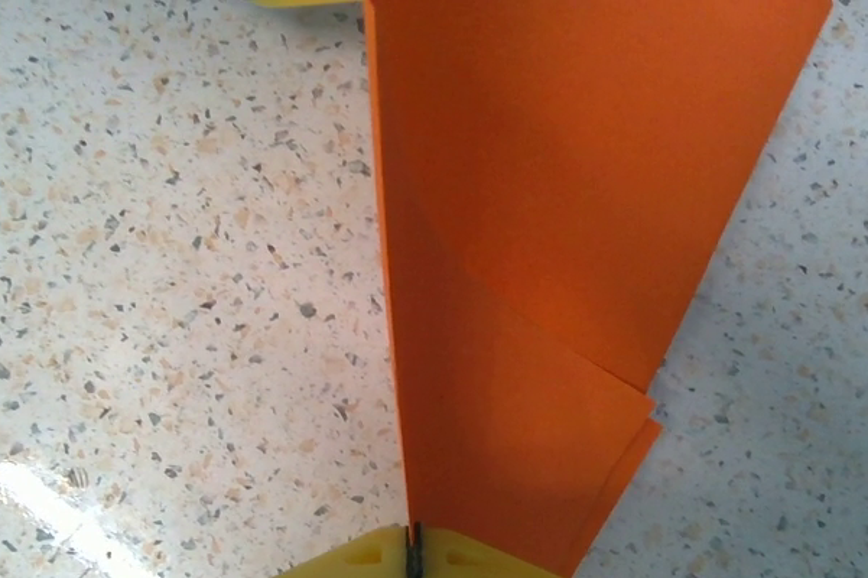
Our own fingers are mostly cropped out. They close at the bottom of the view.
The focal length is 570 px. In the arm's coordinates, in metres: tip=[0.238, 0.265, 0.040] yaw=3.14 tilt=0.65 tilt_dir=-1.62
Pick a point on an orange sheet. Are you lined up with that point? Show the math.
Orange sheet: at (571, 142)
Going straight down, the gripper lands at: (410, 535)
Error right in the picture: about 0.039 m
Error up in the picture: about 0.091 m
Picture right, in the arm's axes = (cos(yaw), sin(yaw)) = (cos(3.14), sin(3.14)) = (-1.000, 0.002)
Picture up, in the arm's axes = (-sin(yaw), cos(yaw)) = (-0.002, -1.000)
Move = error right * picture right + error up * picture up = 0.039 * (-1.000, 0.002) + 0.091 * (-0.002, -1.000) = (-0.039, -0.091) m
Target = tip + move = (0.238, 0.265) + (-0.039, -0.091) = (0.199, 0.174) m
Length of the move = sqrt((-0.039)^2 + (-0.091)^2) = 0.099 m
Lined up (within 0.02 m)? 0.099 >= 0.02, so no
